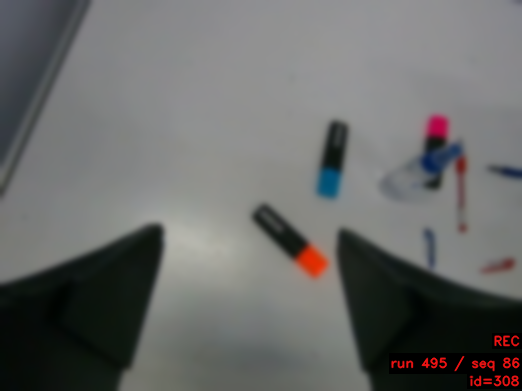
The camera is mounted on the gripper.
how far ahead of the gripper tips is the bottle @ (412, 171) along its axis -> Roughly 165 mm.
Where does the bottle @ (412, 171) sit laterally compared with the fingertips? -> Probably 171 mm right.
